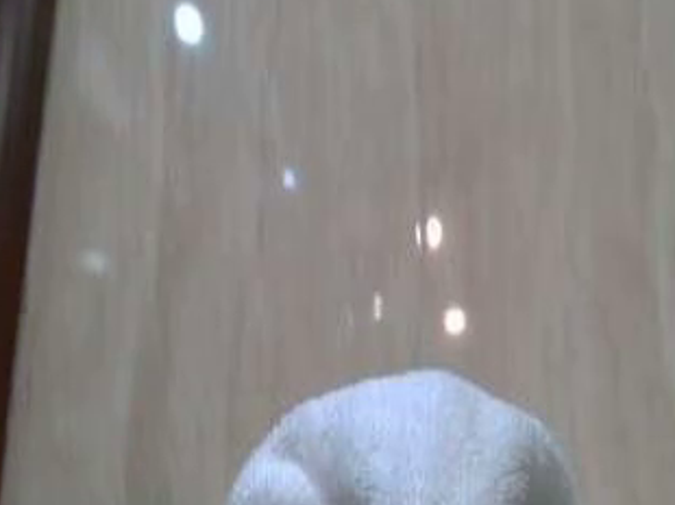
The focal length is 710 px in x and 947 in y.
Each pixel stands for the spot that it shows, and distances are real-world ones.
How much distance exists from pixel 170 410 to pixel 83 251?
0.094 m

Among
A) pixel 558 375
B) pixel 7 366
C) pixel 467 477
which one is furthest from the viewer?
pixel 7 366

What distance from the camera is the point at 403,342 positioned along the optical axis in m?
0.362

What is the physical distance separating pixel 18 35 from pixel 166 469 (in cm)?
23.2

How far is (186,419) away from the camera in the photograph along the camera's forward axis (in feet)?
1.247

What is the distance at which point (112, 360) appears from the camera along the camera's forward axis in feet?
1.312

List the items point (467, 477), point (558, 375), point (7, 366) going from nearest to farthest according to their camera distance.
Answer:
1. point (467, 477)
2. point (558, 375)
3. point (7, 366)

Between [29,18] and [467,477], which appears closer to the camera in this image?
[467,477]

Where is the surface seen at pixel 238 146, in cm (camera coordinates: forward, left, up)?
(41.5, 5.6, 4.5)

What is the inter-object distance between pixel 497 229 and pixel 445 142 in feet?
0.159

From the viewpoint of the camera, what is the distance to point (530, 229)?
0.361 metres

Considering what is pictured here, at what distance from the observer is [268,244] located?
0.394 metres

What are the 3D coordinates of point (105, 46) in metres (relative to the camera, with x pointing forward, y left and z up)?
(0.458, 0.143, 0.095)

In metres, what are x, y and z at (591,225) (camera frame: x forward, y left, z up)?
(0.353, -0.131, 0.011)

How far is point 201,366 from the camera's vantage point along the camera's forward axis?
0.385m

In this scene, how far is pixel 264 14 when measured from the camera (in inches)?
17.14

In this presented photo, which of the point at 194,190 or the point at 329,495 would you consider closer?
the point at 329,495

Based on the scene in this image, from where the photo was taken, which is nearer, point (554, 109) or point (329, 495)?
point (329, 495)

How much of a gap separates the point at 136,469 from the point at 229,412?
5.6 cm

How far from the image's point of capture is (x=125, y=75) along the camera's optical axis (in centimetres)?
44.8

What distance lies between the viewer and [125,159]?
1.419 feet

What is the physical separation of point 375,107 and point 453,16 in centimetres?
6.1
